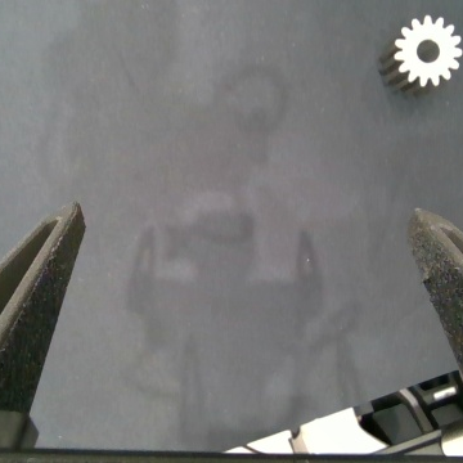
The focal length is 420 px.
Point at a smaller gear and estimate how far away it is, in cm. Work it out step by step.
Location: (418, 62)
Opposite edges: (399, 39), (449, 77)
Apparent span = sqrt((449 - 399)^2 + (77 - 39)^2) = 63 px
Real span ≈ 4.0 cm
Distance from the camera = focal length * real span / apparent span = 420 * 4.0 / 63 = 26.7 cm
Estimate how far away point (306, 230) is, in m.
0.292
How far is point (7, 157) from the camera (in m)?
0.285
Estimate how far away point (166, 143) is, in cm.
28.6
